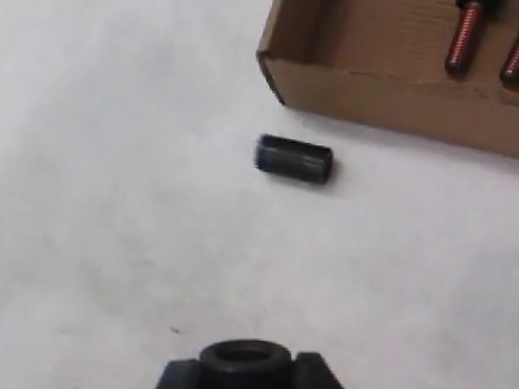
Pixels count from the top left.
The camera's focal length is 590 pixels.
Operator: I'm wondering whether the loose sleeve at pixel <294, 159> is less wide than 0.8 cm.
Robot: no
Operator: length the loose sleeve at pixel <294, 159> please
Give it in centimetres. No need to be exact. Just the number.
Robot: 4
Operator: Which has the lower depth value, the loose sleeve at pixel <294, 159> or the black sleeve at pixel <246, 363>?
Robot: black sleeve
